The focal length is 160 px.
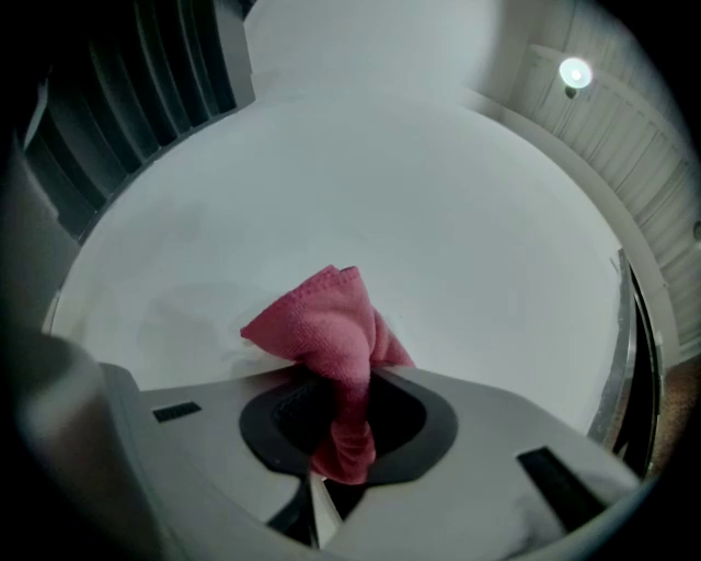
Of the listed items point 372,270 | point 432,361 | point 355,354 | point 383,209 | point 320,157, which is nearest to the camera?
point 355,354

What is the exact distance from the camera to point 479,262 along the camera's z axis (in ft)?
0.46

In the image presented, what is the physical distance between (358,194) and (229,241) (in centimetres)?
15.1

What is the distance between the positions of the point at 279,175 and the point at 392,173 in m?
0.16

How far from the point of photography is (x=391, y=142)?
257 millimetres

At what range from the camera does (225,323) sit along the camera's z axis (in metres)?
0.11

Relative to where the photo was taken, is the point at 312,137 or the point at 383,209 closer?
the point at 383,209

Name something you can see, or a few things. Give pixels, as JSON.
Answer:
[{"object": "cloth", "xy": [328, 340]}]

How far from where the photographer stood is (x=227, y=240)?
0.15m

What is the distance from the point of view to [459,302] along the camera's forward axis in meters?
0.12

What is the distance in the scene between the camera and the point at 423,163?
22.3cm

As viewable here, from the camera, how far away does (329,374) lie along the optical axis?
7.5 centimetres

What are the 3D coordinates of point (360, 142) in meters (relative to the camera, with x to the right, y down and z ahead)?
(0.019, -0.235, 0.252)

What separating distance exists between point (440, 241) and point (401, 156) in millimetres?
181

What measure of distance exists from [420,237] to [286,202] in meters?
0.15

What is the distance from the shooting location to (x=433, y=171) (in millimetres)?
214

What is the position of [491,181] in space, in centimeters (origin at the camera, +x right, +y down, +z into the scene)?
(25.6, -16.7, 22.1)

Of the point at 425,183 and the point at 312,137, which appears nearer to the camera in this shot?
the point at 425,183
